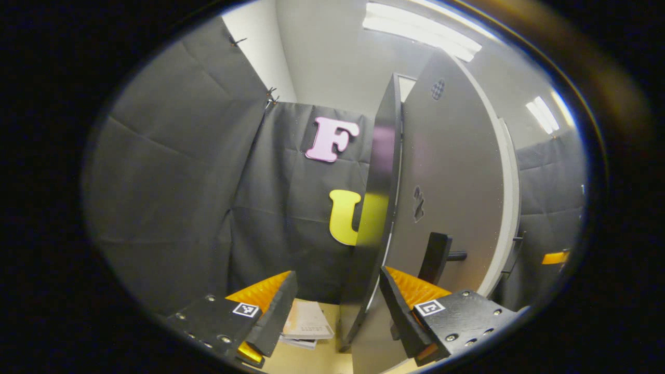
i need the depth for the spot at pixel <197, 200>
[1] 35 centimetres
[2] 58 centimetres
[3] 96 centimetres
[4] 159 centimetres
[2] 58 centimetres
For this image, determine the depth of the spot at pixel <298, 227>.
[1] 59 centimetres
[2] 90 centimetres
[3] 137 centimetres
[2] 90 centimetres
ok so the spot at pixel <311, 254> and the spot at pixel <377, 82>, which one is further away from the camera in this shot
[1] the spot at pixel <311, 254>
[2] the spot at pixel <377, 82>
[2] the spot at pixel <377, 82>
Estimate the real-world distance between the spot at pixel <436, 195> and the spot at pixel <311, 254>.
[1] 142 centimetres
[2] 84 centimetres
[2] 84 centimetres
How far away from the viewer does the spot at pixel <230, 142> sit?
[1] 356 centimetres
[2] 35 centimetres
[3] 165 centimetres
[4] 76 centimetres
[4] 76 centimetres
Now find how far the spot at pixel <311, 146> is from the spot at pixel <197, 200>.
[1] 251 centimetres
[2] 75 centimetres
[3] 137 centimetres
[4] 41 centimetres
[2] 75 centimetres
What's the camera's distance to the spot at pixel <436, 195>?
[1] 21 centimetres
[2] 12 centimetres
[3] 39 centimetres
[1] 21 centimetres
